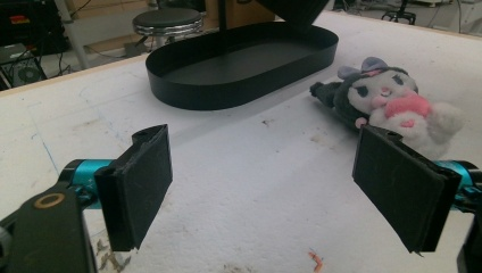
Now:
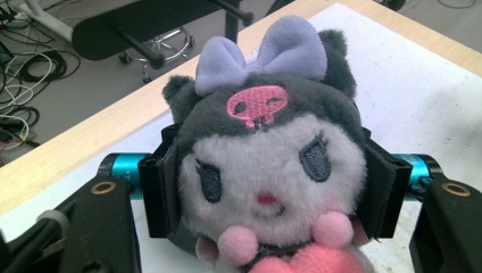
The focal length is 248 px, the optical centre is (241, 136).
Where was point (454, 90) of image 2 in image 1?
[433, 43]
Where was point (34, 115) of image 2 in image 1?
hidden
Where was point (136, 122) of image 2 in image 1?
hidden
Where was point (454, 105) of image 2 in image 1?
[434, 49]
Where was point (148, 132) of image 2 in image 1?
hidden
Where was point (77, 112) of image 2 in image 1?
hidden
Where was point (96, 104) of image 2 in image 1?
hidden
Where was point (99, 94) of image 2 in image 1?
hidden
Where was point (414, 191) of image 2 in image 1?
on the gripper
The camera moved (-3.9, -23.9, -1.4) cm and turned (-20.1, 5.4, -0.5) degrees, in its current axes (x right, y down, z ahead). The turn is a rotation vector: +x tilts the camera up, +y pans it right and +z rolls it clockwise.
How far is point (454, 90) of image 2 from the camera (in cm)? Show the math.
Match in image 1: (433, 43)
Lens distortion: small
Without the rotation = (433, 43) rotated by (20.1, -5.4, 0.5) degrees = (436, -62)
Shift in y = -62 - 90 = -152 px
Pixels from centre = -62 - 136 = -198 px
Depth = (focal length * move down - pixels from centre * move ahead) / shift = (248 * (-23.9) - (-198) * (-1.4)) / (-152) = (-5927.2 - 277.2) / (-152) = -6204.4 / (-152) = 40.8 cm
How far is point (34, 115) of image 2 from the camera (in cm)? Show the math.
Match in image 1: hidden, so can't triangulate
Estimated depth: about 106.2 cm
